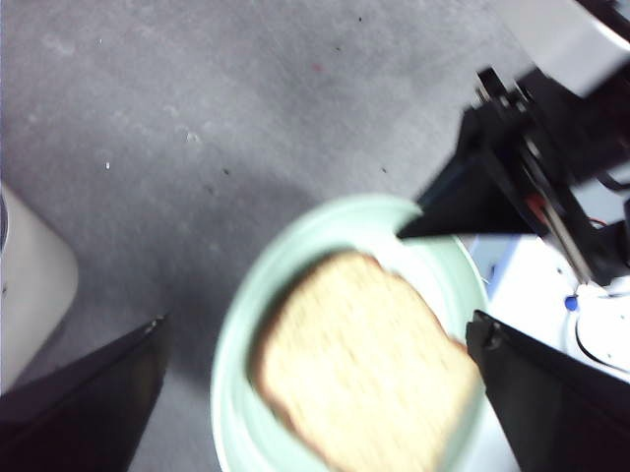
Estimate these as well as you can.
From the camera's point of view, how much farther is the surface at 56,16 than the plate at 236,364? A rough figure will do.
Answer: 20 cm
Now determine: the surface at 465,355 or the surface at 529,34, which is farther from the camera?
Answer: the surface at 465,355
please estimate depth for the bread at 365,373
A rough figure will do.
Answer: 22 cm
